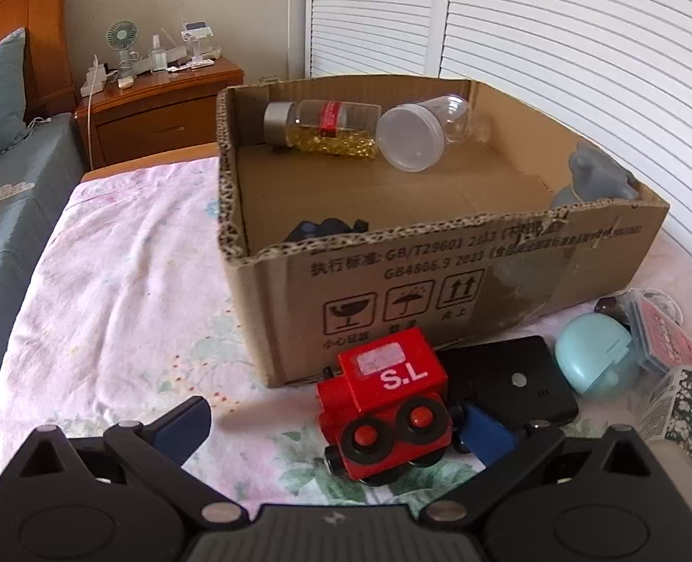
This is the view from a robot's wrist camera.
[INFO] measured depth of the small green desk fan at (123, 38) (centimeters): 82.1
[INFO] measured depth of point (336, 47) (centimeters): 107.6
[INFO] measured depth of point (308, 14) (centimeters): 114.8
